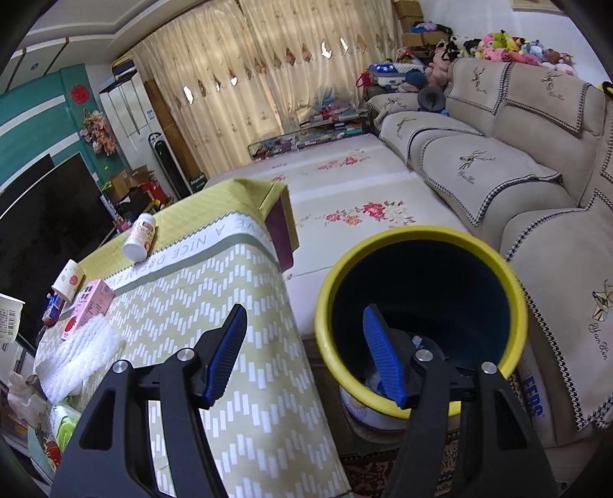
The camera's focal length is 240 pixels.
Prompt: Tell me how far into the scene the patterned tablecloth @ x=215, y=291 sits, measured from the camera. In mm, please. Return JSON.
Response: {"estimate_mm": 234}

Prompt: Tell me how far into the scene the beige sofa @ x=498, y=172 sits, measured from the camera. In mm, please. Return JSON.
Response: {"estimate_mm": 619}

Prompt: Tell me how far into the scene the point at x=154, y=145 sits, measured from the camera. In mm, please. Return JSON.
Response: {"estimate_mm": 1828}

Prompt: Tell me how far into the scene the point at x=291, y=179 sits, measured from the camera. In mm, please. Return JSON.
Response: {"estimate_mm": 1693}

